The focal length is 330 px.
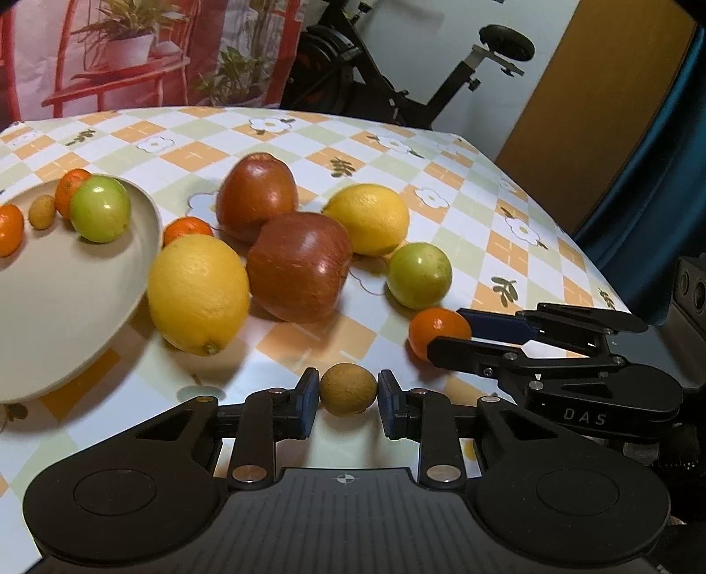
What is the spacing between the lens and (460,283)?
274 mm

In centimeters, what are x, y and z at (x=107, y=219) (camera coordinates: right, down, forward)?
(-15.7, -5.2, 17.1)

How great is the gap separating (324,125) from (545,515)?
0.484 meters

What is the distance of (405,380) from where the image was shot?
19.8 centimetres

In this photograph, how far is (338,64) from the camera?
1.058 m

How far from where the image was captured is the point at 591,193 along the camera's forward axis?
2.261ft

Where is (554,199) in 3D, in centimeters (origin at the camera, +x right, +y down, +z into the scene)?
(58.5, -27.9, 76.1)

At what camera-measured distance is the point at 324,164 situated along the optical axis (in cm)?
34.5

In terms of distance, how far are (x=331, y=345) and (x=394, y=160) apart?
30.3cm

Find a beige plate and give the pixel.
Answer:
(58,300)

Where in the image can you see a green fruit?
[419,275]

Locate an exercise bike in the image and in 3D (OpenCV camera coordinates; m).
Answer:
[373, 99], at (0.109, -0.785, 1.125)

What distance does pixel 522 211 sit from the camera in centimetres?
43.2

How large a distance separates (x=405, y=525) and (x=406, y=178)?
0.386 m

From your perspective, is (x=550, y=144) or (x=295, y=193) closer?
(x=295, y=193)

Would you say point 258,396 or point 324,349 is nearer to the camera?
point 258,396

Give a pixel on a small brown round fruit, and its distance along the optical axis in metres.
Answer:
(349, 389), 0.144 metres

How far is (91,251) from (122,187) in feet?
0.164

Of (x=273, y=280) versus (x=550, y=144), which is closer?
(x=273, y=280)

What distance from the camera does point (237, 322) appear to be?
0.497ft

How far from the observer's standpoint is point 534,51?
28.22 inches
